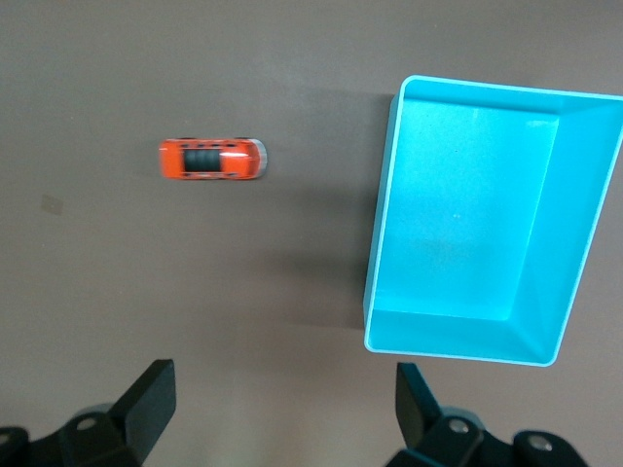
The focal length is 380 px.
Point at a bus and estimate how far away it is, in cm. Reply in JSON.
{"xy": [211, 160], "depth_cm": 43.2}
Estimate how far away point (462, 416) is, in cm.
10.9
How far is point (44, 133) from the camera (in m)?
0.499
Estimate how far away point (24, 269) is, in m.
0.547
